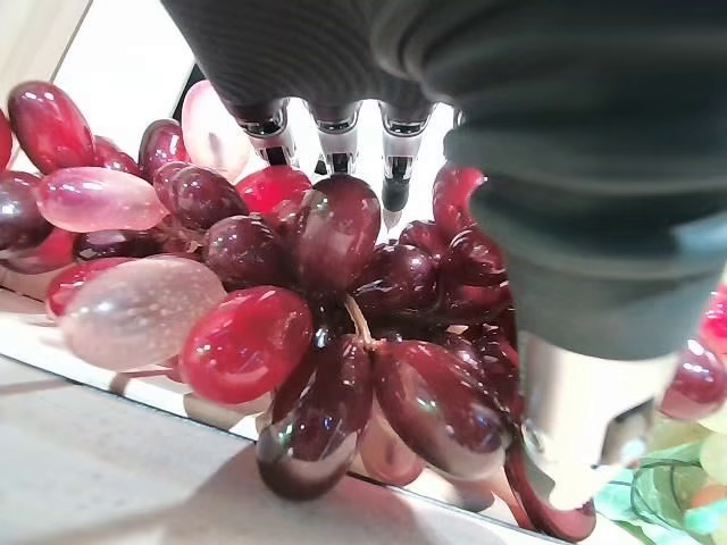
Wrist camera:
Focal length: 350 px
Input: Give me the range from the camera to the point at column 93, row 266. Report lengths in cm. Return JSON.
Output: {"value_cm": 11.4}
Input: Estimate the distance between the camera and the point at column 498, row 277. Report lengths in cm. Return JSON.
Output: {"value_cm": 10.4}
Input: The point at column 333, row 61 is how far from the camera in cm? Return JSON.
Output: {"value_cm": 7.1}
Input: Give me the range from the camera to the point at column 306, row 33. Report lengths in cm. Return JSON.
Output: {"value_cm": 6.4}
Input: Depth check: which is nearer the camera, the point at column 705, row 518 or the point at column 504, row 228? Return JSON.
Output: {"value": "point at column 504, row 228"}
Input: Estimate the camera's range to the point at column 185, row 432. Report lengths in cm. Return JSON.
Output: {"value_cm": 9.0}
